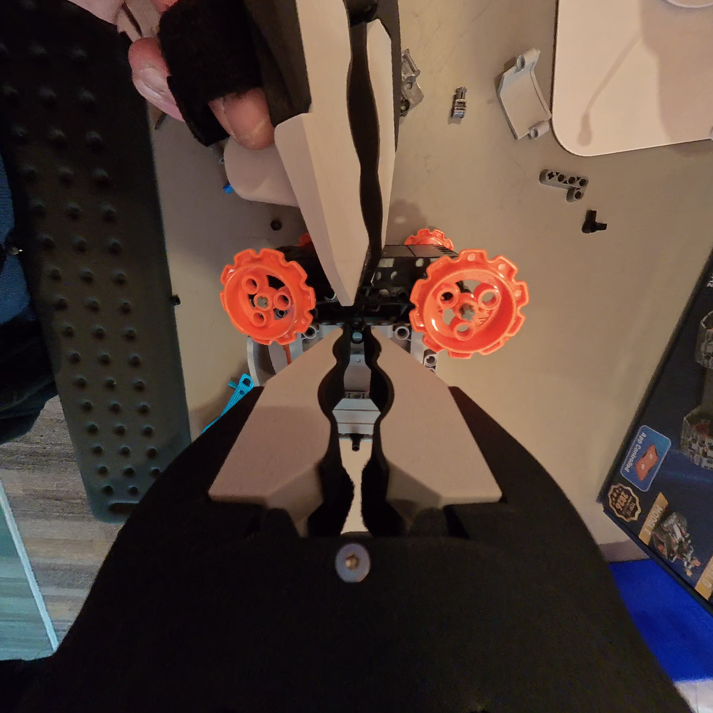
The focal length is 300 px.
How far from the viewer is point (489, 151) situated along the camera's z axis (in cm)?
21.4

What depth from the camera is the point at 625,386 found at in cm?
26.6

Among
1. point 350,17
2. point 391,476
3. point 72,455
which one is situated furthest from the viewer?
point 72,455

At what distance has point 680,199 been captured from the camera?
221mm

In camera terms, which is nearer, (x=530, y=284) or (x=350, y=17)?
(x=350, y=17)

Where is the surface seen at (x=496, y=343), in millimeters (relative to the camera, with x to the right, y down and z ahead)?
(53, -5, 112)

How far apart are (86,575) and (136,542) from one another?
98.53 inches

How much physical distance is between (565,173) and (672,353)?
176 mm

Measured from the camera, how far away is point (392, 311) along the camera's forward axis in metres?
0.14

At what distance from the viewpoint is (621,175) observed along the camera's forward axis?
0.22 m

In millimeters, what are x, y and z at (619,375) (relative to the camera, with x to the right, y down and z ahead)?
(231, 17, 263)

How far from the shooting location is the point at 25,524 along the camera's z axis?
1582 mm

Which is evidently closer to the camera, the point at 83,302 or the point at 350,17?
the point at 350,17

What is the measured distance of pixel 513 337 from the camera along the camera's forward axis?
254mm

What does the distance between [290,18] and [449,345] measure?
10.5 centimetres

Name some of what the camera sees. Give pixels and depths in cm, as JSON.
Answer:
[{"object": "small black connector", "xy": [592, 223], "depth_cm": 22.1}]

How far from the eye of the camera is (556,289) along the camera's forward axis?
242 millimetres

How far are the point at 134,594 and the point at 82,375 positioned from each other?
27.2cm
